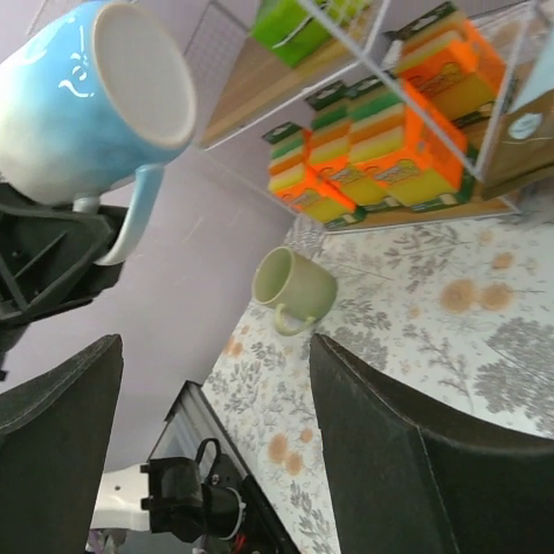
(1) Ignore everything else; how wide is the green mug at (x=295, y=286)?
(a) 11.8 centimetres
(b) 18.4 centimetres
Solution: a
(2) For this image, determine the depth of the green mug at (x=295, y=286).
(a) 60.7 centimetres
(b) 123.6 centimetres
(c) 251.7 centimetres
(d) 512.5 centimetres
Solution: a
